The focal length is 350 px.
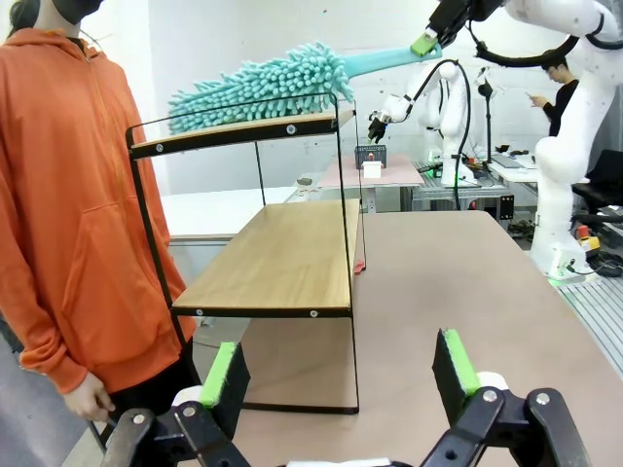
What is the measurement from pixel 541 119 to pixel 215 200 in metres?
3.436

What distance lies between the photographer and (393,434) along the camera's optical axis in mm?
358

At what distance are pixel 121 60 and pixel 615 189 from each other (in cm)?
366.9

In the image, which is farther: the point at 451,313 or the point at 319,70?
the point at 451,313

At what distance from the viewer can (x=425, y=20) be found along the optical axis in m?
2.937

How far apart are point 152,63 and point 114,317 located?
1.697 meters

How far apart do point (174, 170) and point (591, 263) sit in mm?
2069

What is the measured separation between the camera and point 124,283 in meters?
0.548

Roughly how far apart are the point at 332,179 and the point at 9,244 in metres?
1.976

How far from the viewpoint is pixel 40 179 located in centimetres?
41.4

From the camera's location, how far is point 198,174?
2.192 m

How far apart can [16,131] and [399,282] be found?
73.5 cm

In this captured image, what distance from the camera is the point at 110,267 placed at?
52.4 cm

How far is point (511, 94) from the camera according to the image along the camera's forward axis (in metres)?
3.036

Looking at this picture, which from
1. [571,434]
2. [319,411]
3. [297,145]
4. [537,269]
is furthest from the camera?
[297,145]

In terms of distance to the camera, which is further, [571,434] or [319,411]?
[319,411]

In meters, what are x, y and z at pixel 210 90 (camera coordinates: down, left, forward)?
(-0.223, 0.154, 0.487)

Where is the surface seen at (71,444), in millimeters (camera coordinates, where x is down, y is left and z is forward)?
(936, 1099, 1135)

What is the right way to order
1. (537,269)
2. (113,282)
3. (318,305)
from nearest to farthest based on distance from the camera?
(318,305), (113,282), (537,269)

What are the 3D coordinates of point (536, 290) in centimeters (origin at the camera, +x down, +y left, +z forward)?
(10.1, -43.9, 59.1)

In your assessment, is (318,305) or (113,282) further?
(113,282)

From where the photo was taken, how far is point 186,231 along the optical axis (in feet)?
3.793

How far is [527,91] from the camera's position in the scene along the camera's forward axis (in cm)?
299.0
